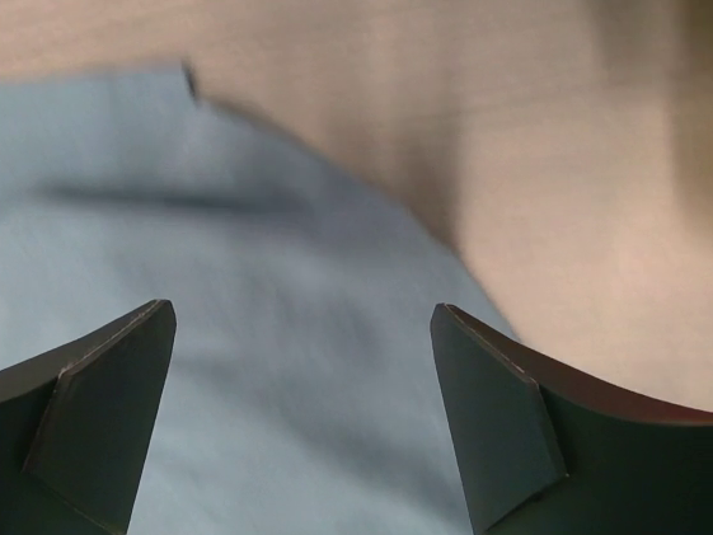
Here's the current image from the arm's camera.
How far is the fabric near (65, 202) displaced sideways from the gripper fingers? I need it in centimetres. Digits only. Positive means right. -11.4
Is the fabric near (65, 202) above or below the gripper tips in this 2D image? above
